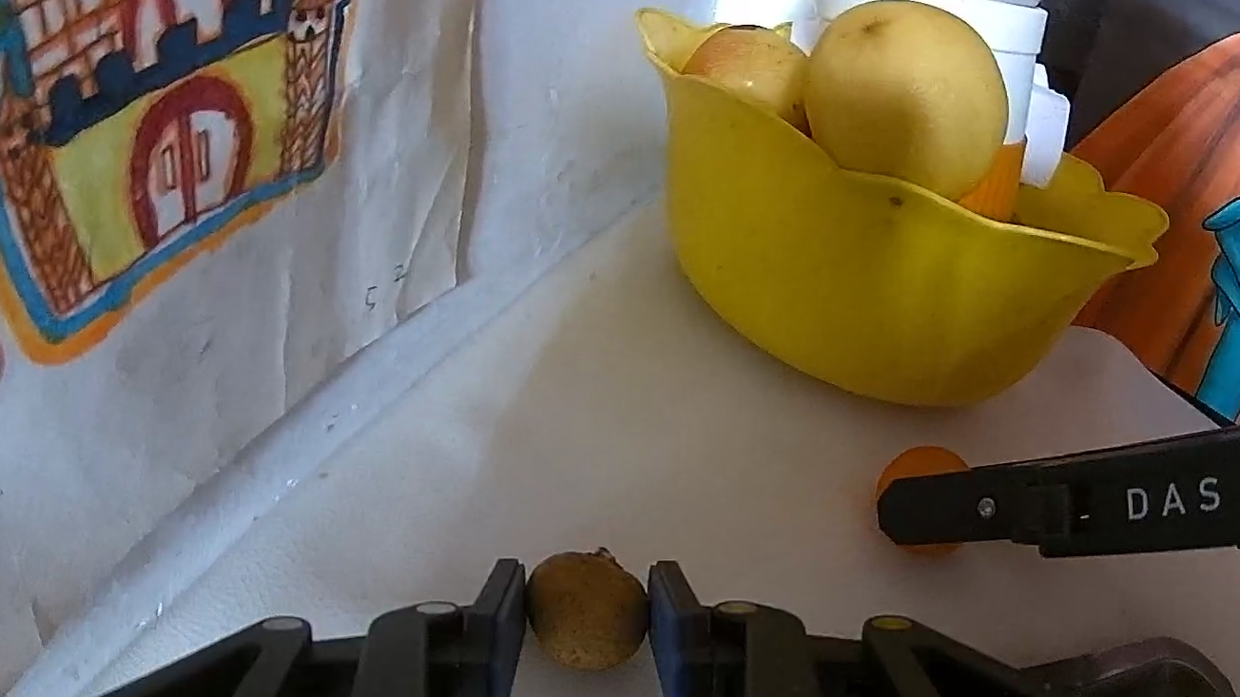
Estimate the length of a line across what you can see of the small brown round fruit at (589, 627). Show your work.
Real size ≈ 2.5 cm
Edges: (581, 554), (594, 670)
Size in the image = √((594 − 581)² + (670 − 554)²) = 117 px
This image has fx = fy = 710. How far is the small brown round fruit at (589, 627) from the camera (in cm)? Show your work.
Distance = focal length × real size ÷ size in the image = 710 × 2.5 ÷ 117 = 15.2 cm
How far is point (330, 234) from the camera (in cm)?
15.1
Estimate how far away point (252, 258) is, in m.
0.130
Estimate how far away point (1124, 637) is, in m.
0.177
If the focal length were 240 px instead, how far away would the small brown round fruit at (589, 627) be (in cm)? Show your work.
Distance = focal length × real size ÷ size in the image = 240 × 2.5 ÷ 117 = 5.1 cm
